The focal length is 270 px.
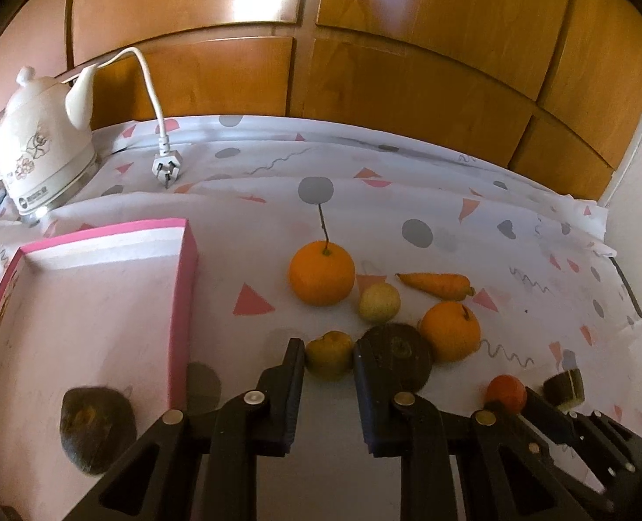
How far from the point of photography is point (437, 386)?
0.138 m

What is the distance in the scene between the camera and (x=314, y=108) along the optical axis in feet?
1.059

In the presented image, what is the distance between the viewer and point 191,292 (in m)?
0.153

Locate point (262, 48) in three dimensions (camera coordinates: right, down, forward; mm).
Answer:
(-75, -268, 254)

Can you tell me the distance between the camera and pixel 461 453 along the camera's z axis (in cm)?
5.5

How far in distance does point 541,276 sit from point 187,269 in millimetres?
341

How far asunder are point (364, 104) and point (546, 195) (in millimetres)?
383

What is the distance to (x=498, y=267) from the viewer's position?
224 mm

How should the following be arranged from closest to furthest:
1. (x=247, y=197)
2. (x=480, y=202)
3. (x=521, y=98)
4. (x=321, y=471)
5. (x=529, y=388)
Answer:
(x=321, y=471) → (x=529, y=388) → (x=247, y=197) → (x=480, y=202) → (x=521, y=98)

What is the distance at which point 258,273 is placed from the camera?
6.90 inches

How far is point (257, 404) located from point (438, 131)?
41.0 centimetres

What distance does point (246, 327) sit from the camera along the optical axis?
14.7 centimetres

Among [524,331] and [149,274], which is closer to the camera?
[149,274]

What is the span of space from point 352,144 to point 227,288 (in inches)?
10.27

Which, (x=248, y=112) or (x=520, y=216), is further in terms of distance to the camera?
(x=248, y=112)

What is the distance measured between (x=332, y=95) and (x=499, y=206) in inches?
9.94

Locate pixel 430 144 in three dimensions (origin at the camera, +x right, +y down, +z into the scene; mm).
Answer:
(158, -172, 342)

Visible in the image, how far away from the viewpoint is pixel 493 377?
0.474 feet

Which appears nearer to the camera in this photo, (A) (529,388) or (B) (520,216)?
(A) (529,388)

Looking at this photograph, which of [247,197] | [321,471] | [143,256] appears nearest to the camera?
[321,471]

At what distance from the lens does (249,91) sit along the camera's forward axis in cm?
29.7

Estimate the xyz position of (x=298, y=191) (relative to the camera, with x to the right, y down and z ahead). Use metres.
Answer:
(-0.019, -0.059, 0.225)

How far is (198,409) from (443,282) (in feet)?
0.581
